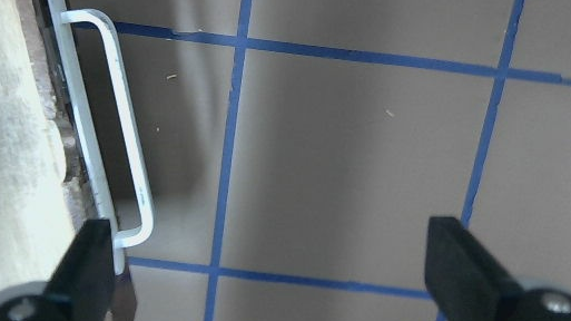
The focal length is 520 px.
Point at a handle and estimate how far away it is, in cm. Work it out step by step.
Location: (125, 237)
Edge pixels: (77, 128), (132, 115)
Size in pixels = sqrt((132 - 77)^2 + (128 - 115)^2) = 57 px
Physical size: about 3.6 cm
Distance from the camera = focal length * physical size / size in pixels = 520 * 3.6 / 57 = 32.8 cm
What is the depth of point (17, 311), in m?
0.097
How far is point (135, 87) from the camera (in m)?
0.488
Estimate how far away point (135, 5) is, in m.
0.469
